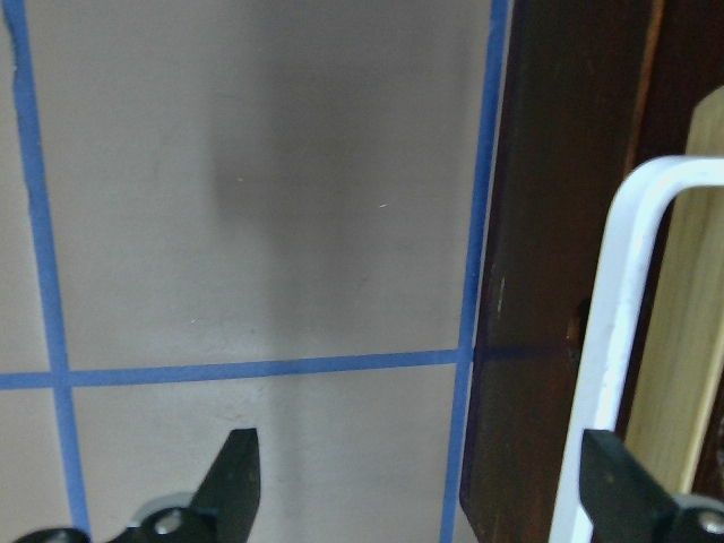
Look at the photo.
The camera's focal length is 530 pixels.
(1) What is the direct line distance between pixel (66,195) and the white handle located at (615,339)? Tell me briefly.
Solution: About 266mm.
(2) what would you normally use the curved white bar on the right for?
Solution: it looks like a handle, so it'd normally be for gripping and pulling something.
(3) What's the length of the vector from pixel (157,174) to pixel (586,174)? Answer in a sentence.
Solution: I get 212mm.
(4) Pixel (66,195) — depth? Answer in a sentence.
Solution: That's 274mm.
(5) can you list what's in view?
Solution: grey surface, blue lines, dark brown wood, curved white bar, pale wood piece, black gripper fingers
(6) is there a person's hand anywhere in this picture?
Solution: no, there isn't
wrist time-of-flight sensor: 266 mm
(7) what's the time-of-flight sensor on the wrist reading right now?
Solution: 266 mm
(8) Judging from the image, how far is pixel (203,361) from pixel (70,313)? Answer in a sentence.
Solution: It's about 76mm.
